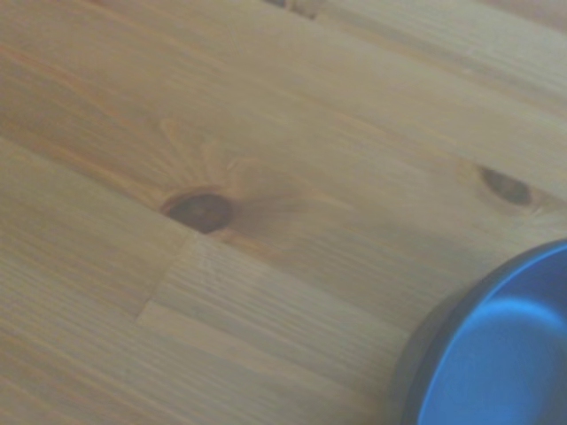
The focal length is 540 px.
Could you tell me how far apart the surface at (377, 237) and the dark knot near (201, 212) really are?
It comes to 80 millimetres.
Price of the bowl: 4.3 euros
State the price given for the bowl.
The bowl's price is given as 4.3 euros.
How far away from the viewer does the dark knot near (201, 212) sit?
Around 246 millimetres.
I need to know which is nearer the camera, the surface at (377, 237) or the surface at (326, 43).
The surface at (377, 237), it seems.
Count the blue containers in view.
There is one blue container.
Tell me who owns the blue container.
Can't tell from the photo.
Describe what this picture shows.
A slightly blurry view of a light wooden surface with dark knots, with part of a round blue container in the lower right corner.
